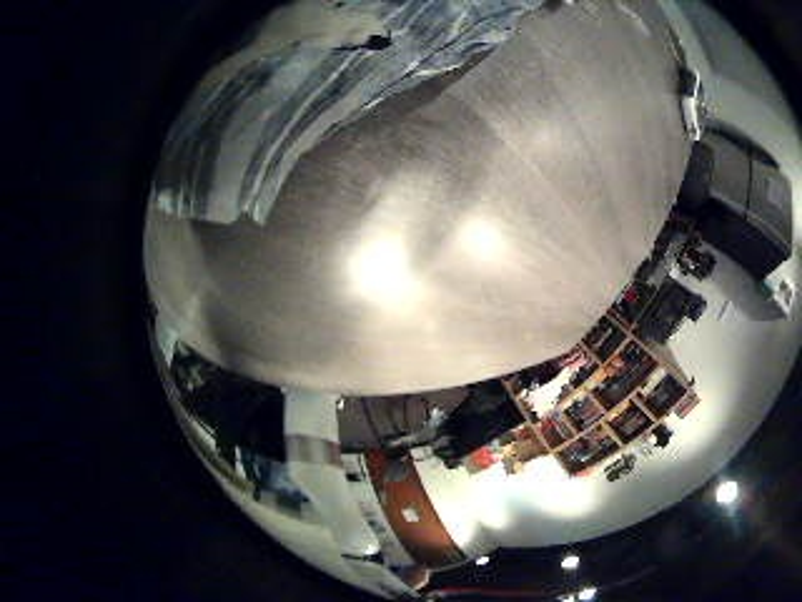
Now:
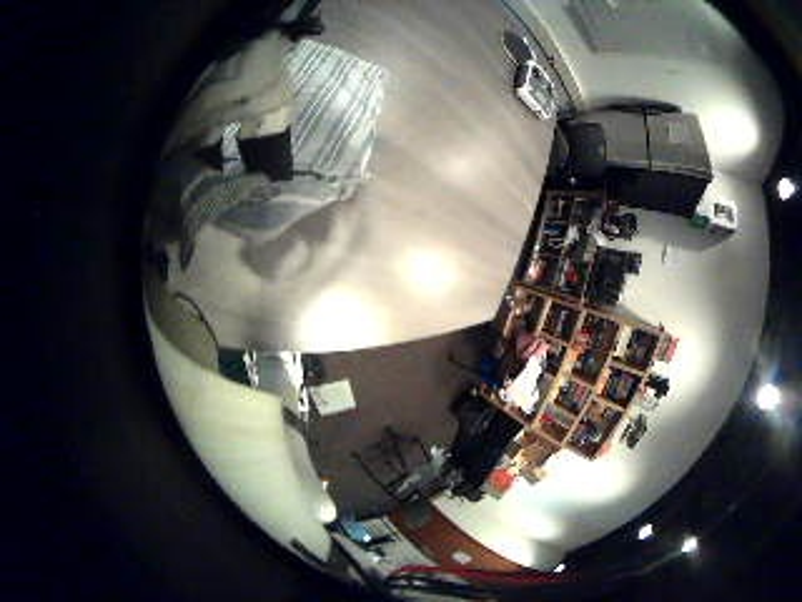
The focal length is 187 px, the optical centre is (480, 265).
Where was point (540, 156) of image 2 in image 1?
[677, 177]
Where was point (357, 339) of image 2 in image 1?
[430, 384]
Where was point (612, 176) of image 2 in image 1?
[709, 210]
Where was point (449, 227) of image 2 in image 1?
[589, 262]
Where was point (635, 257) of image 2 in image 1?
[699, 303]
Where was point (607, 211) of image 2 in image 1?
[690, 242]
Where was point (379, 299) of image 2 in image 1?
[475, 348]
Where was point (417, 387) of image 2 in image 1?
hidden
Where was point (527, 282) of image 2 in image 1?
hidden
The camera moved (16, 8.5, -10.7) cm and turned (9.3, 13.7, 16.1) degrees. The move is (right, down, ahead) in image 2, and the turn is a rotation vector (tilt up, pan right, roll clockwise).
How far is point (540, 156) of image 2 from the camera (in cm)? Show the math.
Same point in image 1: (677, 177)
Lens distortion: too large to triangulate
Estimated depth ≈ 58.7 cm
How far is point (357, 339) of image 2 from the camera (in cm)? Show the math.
Same point in image 1: (430, 384)
Lens distortion: too large to triangulate
Estimated depth ≈ 29.0 cm
